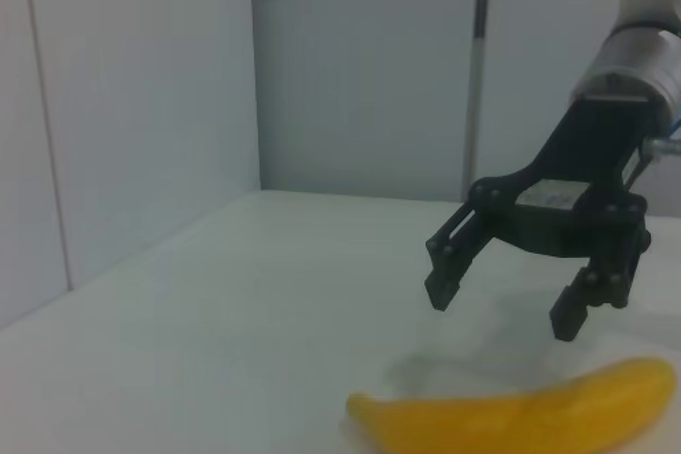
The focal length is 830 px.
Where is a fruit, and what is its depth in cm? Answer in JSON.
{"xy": [515, 421], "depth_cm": 39.9}
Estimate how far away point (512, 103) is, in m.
0.80
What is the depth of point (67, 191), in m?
0.64
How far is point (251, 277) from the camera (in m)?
0.67
